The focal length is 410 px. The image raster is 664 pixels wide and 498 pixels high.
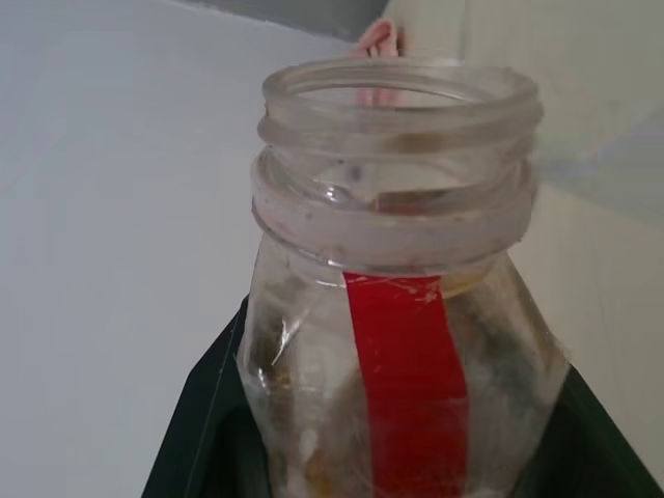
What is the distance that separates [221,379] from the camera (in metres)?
0.067

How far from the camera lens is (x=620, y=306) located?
0.701ft

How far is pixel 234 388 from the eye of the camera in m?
0.065

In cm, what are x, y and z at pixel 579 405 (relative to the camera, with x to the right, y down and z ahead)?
(4.1, 2.5, 6.7)

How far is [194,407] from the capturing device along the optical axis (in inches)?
2.48

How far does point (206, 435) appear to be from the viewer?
5.8 centimetres

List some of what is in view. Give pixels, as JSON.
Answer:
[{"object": "drink", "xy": [311, 472]}]

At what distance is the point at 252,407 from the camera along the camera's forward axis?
0.214 ft

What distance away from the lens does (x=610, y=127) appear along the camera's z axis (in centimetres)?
23.4

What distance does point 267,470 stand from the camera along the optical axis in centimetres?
6.4
